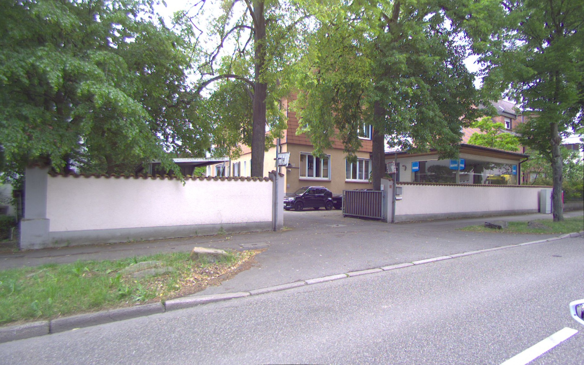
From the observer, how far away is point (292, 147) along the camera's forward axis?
70.5 feet

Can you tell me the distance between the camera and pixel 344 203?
15.2 metres

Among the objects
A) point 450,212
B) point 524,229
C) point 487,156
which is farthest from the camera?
point 487,156

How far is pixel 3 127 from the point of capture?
18.3ft

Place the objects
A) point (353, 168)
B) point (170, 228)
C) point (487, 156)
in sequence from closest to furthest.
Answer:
point (170, 228) → point (487, 156) → point (353, 168)

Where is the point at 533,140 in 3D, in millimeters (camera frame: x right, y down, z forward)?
(11346, -2025, 14224)

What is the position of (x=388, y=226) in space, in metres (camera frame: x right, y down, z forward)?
(3.59, 1.51, 11.42)

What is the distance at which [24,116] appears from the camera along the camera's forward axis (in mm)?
6236

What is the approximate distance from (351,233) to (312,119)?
8.12m

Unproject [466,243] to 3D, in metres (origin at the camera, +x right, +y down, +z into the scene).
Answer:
(4.90, 1.61, 8.53)

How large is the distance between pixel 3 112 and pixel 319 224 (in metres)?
9.07

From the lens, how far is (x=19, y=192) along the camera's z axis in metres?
7.72

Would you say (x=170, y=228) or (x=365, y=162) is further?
(x=365, y=162)

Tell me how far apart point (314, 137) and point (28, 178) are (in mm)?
11367

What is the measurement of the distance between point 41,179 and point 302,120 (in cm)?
1080

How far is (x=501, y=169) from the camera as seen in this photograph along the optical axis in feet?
81.5

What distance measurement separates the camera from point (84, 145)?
26.5ft

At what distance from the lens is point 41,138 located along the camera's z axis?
6.17m

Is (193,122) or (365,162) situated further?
(365,162)

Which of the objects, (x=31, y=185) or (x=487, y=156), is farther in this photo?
(x=487, y=156)

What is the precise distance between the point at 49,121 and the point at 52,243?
9.27ft

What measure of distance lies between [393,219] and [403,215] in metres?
0.74

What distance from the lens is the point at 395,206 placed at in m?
13.6
